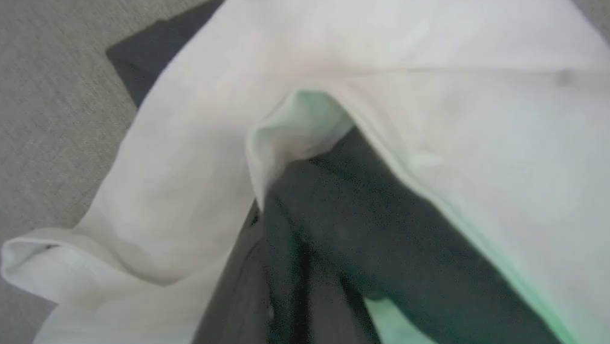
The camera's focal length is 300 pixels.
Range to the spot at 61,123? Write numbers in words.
four inches
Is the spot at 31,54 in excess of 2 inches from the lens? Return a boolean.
true
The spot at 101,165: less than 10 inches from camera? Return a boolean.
true
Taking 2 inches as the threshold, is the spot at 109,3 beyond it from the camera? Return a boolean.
true
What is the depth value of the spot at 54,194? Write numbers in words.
four inches
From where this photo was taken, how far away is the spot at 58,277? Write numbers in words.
four inches
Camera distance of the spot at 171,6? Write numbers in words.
four inches
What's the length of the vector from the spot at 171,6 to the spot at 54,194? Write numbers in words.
four inches
